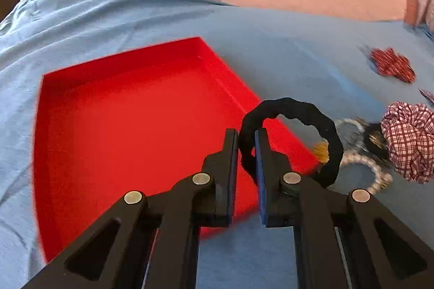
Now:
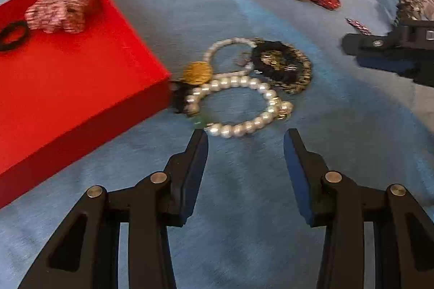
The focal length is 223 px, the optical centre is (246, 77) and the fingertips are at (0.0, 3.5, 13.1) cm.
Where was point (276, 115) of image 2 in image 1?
[382, 185]
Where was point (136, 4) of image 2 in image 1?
[248, 74]
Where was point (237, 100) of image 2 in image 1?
[353, 173]
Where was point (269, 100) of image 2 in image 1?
[376, 173]
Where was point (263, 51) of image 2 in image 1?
[370, 132]
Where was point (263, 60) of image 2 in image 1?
[371, 140]
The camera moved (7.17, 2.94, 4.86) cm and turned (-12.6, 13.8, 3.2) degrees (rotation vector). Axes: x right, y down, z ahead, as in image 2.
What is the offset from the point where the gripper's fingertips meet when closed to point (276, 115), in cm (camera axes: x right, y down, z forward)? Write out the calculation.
In image 1: (382, 185)
Lens distortion: too large to triangulate
Depth by eye ≈ 18.3 cm
Right of the camera = (x − centre x) × depth / focal length = (276 − 246) × 18.3 / 223 = 2.5 cm
Down from the camera = (y − centre y) × depth / focal length = (115 − 77) × 18.3 / 223 = 3.1 cm
Offset = (right, down, depth) − fingertips = (2.5, 3.1, 18.3) − (0.0, 3.5, 13.1) = (2.5, -0.4, 5.2) cm
Is that point where the fingertips would close? no
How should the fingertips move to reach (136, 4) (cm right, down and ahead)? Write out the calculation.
In image 1: (248, 74)
Lens distortion: too large to triangulate
Depth by eye ≈ 24.5 cm
Right of the camera ≈ -14.0 cm
Down from the camera ≈ -9.3 cm
Offset = (right, down, depth) − fingertips = (-14.0, -9.3, 24.5) − (0.0, 3.5, 13.1) = (-14.0, -12.8, 11.4) cm
Is that point where the fingertips would close? no
